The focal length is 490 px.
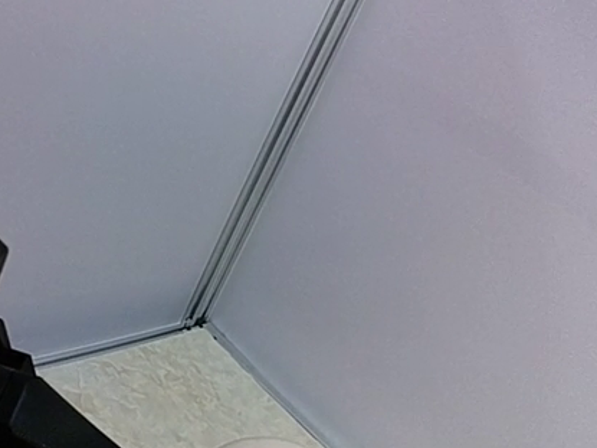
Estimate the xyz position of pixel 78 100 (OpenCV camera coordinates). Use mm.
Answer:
(-227, -130, 463)

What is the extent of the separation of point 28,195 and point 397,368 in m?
0.54

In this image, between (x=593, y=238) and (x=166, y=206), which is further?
(x=166, y=206)

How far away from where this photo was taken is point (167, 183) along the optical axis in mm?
643

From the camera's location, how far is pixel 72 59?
432 millimetres

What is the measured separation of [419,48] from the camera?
25.12 inches

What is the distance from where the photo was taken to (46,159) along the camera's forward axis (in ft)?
1.55

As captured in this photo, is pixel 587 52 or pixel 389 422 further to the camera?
pixel 389 422

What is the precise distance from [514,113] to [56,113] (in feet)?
1.76

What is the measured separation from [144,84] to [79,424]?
0.47 metres

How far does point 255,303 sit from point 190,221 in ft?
0.61

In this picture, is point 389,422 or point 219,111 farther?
point 389,422

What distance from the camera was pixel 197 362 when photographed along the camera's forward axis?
0.74 meters

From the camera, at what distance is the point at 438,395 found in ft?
2.11

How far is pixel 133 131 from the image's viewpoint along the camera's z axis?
546mm

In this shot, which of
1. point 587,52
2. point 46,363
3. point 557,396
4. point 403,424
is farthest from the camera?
point 403,424

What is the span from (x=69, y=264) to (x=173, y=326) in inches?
11.71

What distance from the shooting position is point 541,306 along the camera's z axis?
565 mm

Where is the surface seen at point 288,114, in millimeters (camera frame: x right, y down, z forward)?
(-14, -166, 737)

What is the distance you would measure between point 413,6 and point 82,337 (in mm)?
685

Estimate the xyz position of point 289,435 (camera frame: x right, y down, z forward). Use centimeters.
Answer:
(-0.8, 31.5, 68.7)

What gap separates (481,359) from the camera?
608mm

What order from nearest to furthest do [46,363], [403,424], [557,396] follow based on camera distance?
[557,396]
[46,363]
[403,424]
